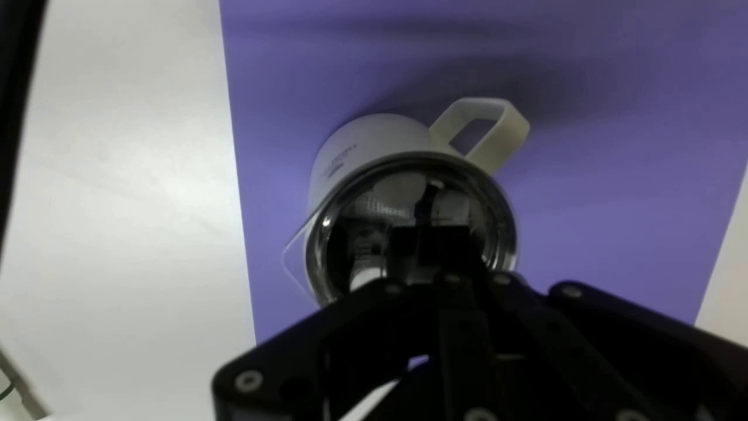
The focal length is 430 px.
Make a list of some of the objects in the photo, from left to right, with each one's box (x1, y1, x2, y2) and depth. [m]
purple mat: [221, 0, 748, 341], 0.278 m
white metal mug: [308, 98, 529, 212], 0.187 m

